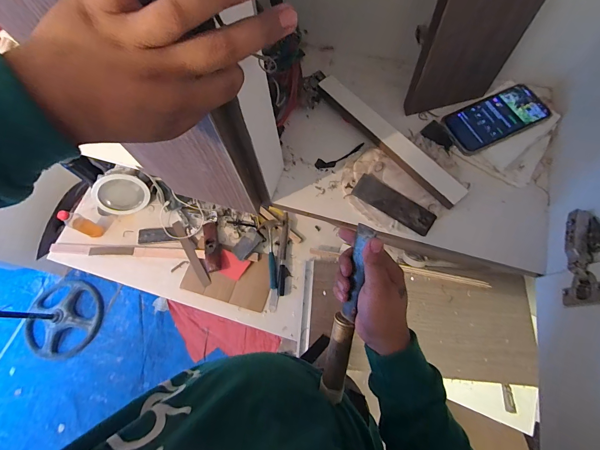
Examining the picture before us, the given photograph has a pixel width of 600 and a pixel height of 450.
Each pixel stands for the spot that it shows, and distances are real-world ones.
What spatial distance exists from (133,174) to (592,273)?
1.257 meters

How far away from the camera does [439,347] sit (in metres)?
0.946

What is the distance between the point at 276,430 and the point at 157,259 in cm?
95.8

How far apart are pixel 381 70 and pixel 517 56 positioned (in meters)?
0.223

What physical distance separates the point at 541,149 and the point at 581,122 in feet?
0.192

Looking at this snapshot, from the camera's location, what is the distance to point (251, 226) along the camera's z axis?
1.150m

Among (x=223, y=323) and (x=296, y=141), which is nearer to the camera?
(x=296, y=141)

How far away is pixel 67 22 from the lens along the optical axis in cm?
17.1

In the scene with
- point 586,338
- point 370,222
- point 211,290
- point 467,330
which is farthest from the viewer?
point 211,290

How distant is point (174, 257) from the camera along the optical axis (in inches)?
43.37

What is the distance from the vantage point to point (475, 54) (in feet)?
1.509

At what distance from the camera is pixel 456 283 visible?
3.200ft

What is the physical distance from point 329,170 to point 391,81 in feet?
0.737

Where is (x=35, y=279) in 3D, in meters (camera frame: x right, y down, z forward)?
(-1.772, 0.366, 1.991)

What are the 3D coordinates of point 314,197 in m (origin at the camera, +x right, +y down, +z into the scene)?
(0.024, -0.046, 0.500)

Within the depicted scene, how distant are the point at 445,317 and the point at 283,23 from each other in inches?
39.47

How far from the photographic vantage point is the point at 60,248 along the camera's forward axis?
1.155m

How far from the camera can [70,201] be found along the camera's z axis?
5.274 ft

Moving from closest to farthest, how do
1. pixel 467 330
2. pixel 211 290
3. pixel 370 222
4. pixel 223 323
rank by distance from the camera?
pixel 370 222, pixel 467 330, pixel 211 290, pixel 223 323

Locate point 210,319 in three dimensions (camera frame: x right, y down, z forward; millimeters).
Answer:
(-555, 588, 1855)

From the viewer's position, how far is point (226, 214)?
115.0 centimetres

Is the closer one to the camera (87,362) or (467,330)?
(467,330)

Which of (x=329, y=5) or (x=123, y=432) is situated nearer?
(x=123, y=432)
